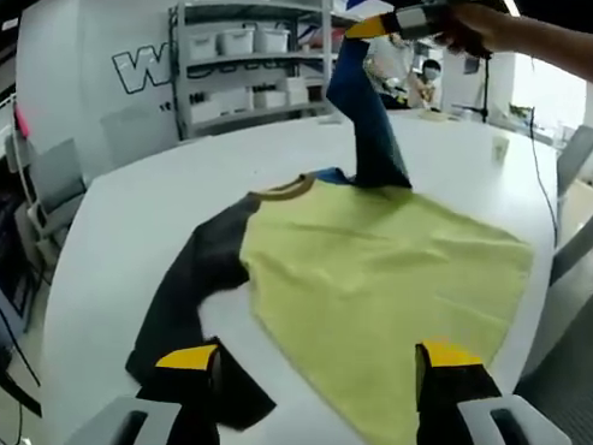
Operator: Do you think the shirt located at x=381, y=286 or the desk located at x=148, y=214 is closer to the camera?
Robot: the shirt
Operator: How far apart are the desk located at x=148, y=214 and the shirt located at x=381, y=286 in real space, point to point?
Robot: 441 millimeters
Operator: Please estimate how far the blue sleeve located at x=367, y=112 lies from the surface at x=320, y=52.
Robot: 2986 millimeters
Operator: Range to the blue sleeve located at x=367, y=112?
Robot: 314 millimeters
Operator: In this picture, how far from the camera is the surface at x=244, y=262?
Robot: 287 millimeters
